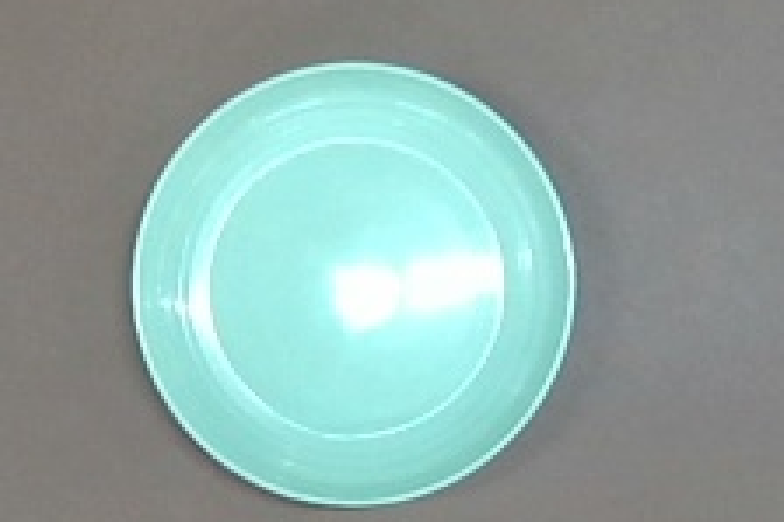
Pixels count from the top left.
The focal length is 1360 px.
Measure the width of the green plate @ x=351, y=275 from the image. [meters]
0.197 m.
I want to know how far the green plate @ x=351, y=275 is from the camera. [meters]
0.624 m.
